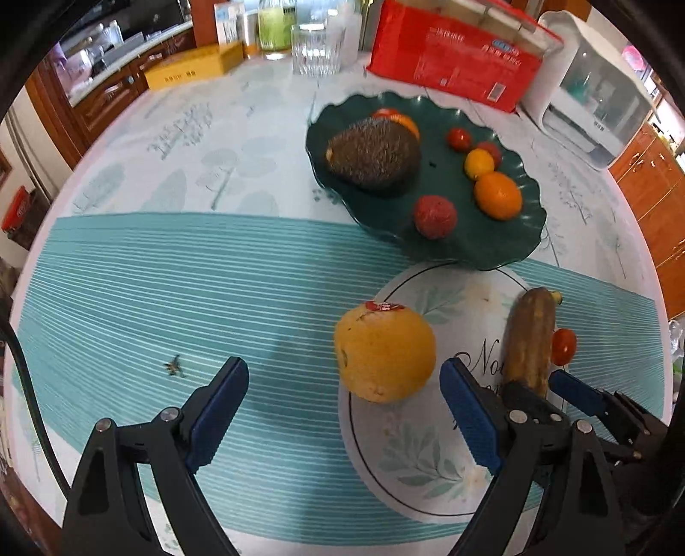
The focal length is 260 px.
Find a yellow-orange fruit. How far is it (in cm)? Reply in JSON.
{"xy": [385, 355], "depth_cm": 11.4}
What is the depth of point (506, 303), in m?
0.182
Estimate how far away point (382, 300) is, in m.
0.174
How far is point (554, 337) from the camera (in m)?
0.159
